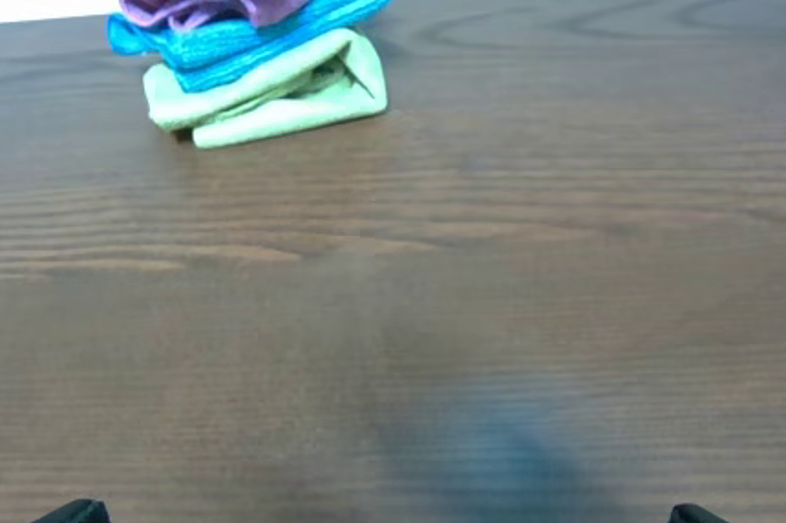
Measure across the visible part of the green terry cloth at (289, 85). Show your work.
Real size ≈ 14.9 cm
Edges: (151, 113), (380, 68)
Size in the image = √((380 − 151)² + (113 − 68)²) = 233 px
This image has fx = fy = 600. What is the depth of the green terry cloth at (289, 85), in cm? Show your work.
Depth = focal length × real size ÷ size in the image = 600 × 14.9 ÷ 233 = 38.4 cm
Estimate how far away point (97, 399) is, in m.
0.27
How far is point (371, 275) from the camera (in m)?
0.30
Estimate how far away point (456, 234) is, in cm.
32.0
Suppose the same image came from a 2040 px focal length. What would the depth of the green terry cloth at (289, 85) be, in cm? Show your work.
Depth = focal length × real size ÷ size in the image = 2040 × 14.9 ÷ 233 = 130.5 cm
